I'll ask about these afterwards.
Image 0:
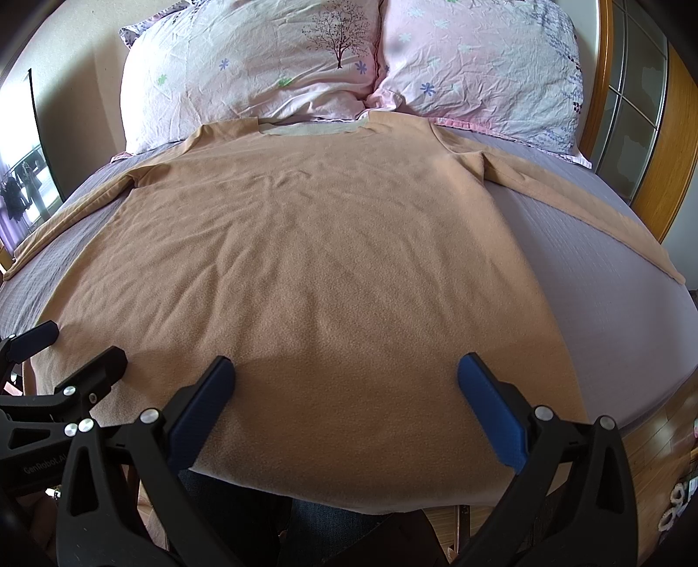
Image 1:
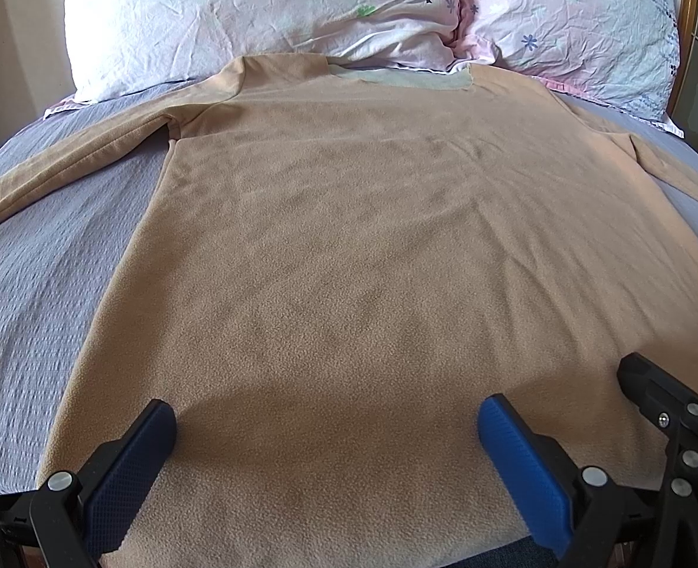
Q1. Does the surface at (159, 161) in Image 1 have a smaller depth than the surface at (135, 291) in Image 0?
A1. No

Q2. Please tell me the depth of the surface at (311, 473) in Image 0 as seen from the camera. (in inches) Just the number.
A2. 3.1

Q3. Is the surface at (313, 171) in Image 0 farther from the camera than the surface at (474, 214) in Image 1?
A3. Yes

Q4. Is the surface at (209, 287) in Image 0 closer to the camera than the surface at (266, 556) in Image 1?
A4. No

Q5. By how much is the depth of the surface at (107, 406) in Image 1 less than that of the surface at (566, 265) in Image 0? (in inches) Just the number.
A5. 2.0

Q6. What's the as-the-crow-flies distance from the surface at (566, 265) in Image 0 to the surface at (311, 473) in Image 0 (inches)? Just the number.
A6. 8.5

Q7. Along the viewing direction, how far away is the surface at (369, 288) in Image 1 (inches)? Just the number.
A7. 5.9

